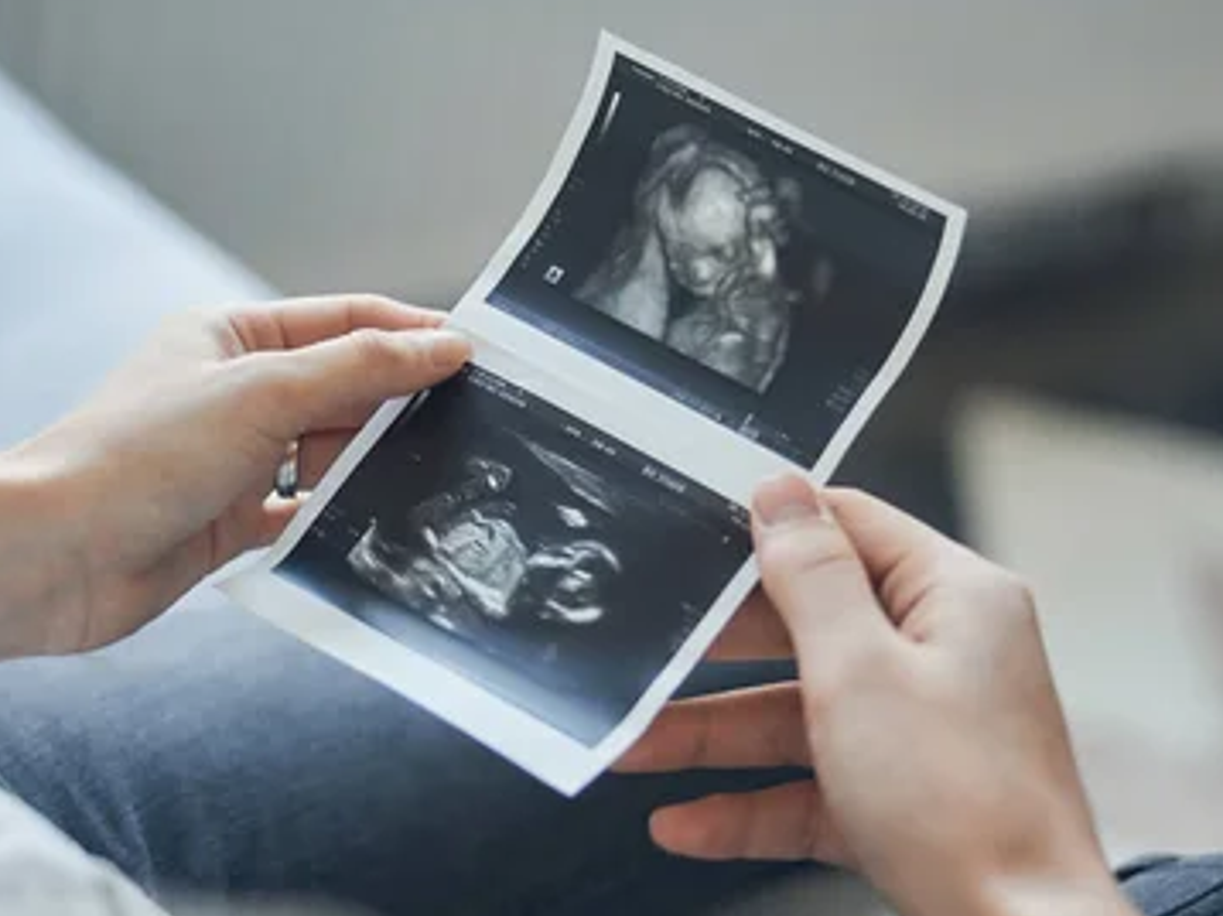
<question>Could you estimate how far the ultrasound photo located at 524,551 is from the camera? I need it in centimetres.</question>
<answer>About 90.6 cm.</answer>
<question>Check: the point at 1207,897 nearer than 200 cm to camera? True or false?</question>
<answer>True.</answer>
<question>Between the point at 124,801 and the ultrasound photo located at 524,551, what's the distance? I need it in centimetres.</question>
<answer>About 12.0 cm.</answer>
